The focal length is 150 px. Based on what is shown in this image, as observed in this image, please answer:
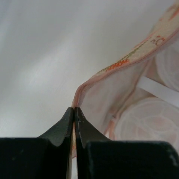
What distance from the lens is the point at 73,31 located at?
1.002 feet

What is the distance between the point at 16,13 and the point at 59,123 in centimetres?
35.2

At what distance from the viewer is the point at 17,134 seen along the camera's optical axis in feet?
1.22

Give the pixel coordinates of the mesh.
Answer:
(107, 101)

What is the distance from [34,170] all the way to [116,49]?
0.925ft

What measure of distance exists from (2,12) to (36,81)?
0.20 meters

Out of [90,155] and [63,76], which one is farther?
[63,76]

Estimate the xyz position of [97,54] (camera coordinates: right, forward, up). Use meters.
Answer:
(0.016, 0.297, 0.070)

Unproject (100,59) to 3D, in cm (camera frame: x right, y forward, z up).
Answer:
(2.2, 29.7, 5.9)

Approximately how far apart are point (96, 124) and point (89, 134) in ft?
0.76

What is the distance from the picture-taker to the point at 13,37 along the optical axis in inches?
13.57

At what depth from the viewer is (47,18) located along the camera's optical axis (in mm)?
319

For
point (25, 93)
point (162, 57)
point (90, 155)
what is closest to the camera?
point (90, 155)

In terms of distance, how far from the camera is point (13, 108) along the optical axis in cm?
36.6

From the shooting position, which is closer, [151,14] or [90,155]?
[90,155]

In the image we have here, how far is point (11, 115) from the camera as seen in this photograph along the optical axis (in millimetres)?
370

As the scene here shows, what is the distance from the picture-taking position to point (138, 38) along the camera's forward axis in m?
0.28

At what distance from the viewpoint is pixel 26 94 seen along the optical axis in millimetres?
351
